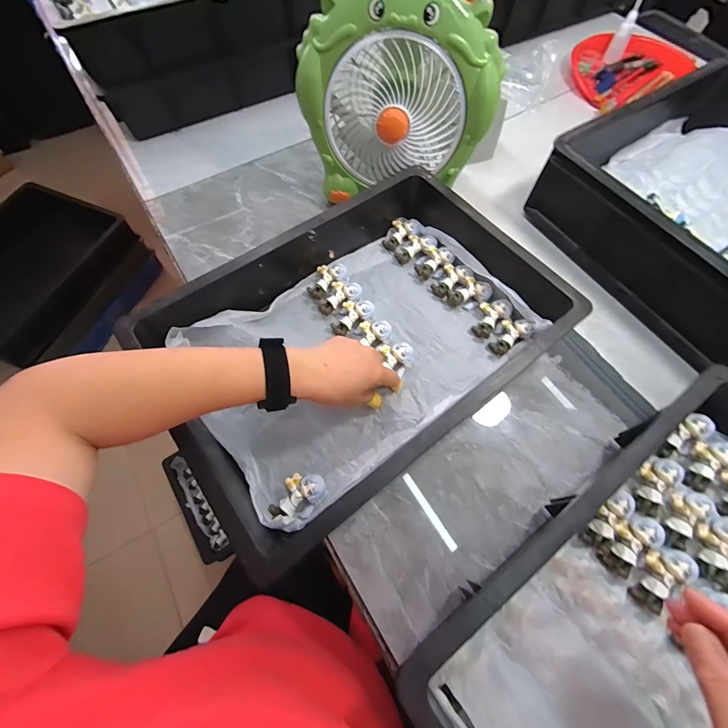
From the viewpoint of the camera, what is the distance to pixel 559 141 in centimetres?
47.0

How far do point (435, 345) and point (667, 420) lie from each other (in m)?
0.251

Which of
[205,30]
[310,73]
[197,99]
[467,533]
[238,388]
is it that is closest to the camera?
[238,388]

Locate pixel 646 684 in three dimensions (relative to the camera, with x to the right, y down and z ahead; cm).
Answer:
(24.0, 27.3, 29.6)

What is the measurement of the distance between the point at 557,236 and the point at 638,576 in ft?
1.491

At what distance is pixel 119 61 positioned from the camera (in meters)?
0.574

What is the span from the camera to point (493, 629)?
12.66 inches

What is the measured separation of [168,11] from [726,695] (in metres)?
0.959

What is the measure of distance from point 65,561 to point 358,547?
0.255 metres

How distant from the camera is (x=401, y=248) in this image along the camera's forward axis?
0.525 m

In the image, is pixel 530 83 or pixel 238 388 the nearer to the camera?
pixel 238 388

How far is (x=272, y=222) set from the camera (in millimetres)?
557

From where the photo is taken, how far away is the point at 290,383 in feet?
0.997

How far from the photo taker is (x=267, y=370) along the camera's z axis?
0.296 metres

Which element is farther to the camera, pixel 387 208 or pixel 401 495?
pixel 387 208

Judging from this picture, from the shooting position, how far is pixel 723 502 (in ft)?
1.191

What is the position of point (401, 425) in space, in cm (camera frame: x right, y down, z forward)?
(4.4, 7.2, 41.1)

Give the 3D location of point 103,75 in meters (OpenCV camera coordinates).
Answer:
(-0.435, -0.481, 0.579)

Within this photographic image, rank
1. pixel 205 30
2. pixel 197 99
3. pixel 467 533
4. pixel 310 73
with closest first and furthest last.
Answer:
pixel 467 533 → pixel 310 73 → pixel 205 30 → pixel 197 99

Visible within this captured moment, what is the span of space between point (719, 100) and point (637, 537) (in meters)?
0.719

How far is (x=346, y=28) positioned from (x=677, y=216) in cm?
51.4

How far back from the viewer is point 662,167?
22.71 inches

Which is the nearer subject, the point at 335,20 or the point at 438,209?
the point at 335,20
